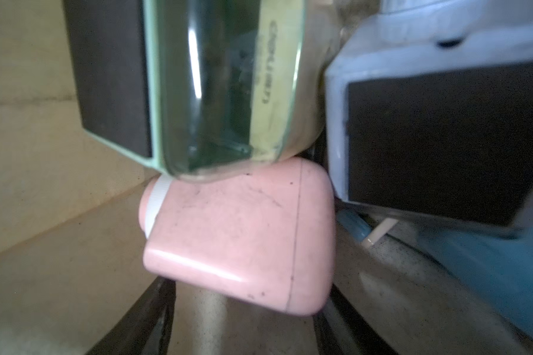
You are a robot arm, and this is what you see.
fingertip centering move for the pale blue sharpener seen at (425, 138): Right 4.8 cm; up 7.2 cm.
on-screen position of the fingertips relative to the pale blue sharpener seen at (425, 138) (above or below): Below.
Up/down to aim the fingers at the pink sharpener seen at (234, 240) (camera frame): Up.
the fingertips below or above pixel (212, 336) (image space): Above.
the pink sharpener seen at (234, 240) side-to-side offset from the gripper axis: Left 0.4 cm.
